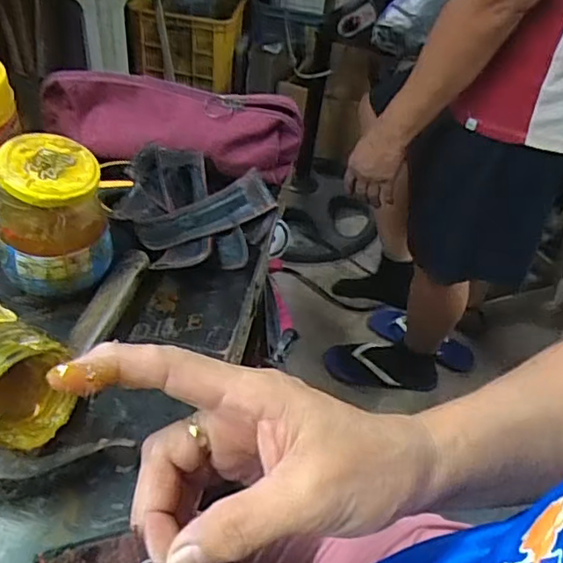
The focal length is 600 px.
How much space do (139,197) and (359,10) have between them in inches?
42.62

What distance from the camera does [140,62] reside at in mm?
2285

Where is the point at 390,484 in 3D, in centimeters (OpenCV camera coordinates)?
(4.3, 7.9, 23.4)

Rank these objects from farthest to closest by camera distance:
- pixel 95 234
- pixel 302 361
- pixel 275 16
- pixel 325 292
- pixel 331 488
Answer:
pixel 275 16 → pixel 325 292 → pixel 302 361 → pixel 95 234 → pixel 331 488

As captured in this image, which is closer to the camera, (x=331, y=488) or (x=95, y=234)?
(x=331, y=488)

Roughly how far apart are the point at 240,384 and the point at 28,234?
0.206 metres

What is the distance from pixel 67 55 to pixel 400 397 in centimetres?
136.5

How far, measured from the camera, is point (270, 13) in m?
2.128

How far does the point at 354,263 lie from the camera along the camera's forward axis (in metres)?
1.592

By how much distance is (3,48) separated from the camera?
2.290 metres

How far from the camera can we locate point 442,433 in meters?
0.263

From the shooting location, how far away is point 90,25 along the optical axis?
1.613 m

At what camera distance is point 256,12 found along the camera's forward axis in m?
2.165

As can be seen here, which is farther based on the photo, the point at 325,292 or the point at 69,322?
the point at 325,292

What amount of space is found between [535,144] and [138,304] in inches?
22.21

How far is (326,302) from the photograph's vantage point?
57.70 inches

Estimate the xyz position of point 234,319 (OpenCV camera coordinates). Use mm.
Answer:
(-33, 27, 420)

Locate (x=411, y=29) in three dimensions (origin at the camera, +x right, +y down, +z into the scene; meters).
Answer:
(0.323, -0.627, 1.492)

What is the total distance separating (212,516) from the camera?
22.8cm

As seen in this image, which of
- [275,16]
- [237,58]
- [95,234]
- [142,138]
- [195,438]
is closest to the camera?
[195,438]

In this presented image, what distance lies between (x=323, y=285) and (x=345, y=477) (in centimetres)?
130.9

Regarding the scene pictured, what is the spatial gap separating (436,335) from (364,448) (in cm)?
97.8
